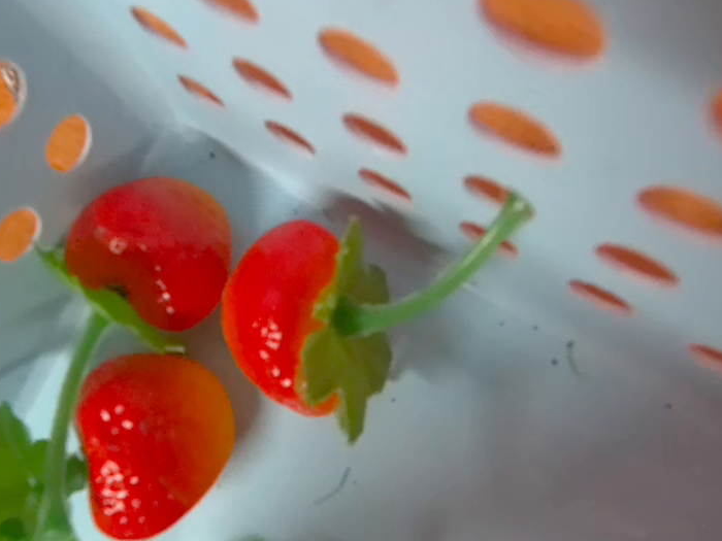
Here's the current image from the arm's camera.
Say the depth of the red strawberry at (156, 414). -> Approximately 4.0 inches.
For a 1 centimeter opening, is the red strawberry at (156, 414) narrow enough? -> No
